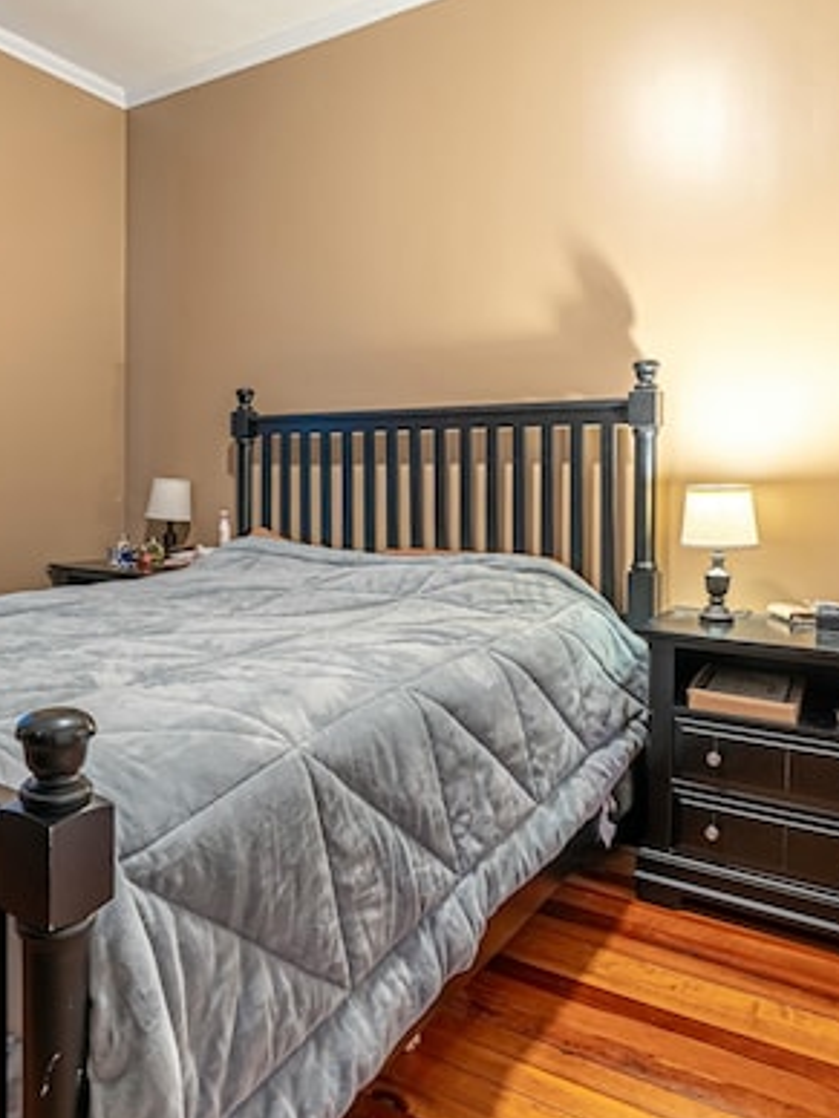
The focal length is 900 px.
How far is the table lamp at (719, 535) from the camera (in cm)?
241.8
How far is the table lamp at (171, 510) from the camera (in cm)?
382.6
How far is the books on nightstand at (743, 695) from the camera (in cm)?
229.9
